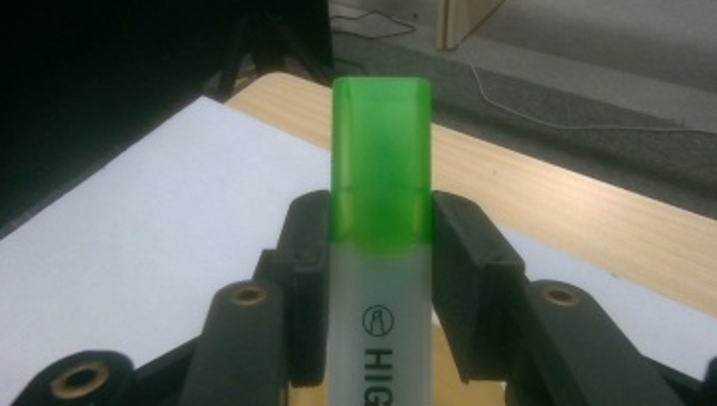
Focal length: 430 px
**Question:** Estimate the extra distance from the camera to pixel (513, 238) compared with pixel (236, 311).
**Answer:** ~9.1 inches

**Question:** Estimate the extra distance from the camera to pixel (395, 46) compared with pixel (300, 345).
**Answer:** ~65.4 inches

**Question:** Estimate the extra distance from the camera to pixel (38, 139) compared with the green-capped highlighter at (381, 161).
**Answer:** ~28.3 inches

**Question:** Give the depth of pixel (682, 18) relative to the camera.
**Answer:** ~66.5 inches

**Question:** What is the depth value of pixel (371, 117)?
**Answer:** ~3.3 inches

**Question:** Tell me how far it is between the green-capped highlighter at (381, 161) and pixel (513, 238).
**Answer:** ~9.4 inches

